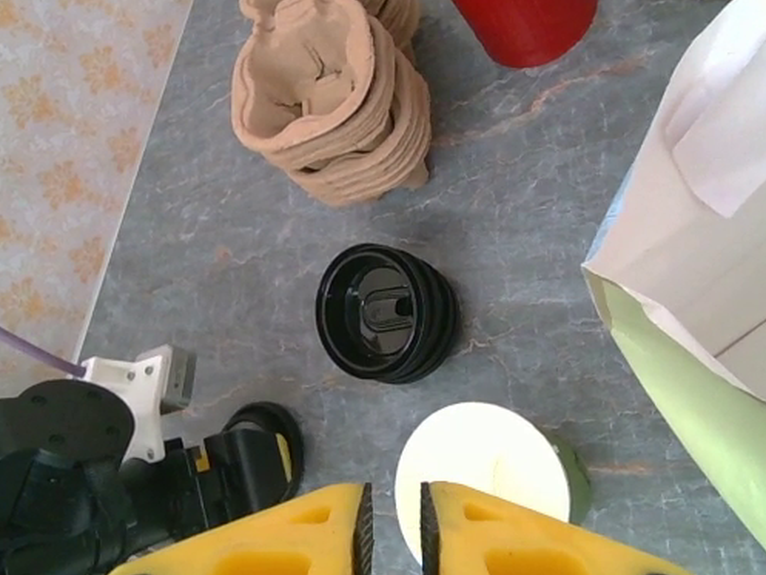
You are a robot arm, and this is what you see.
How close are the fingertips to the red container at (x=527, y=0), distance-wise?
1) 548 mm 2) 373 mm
2)
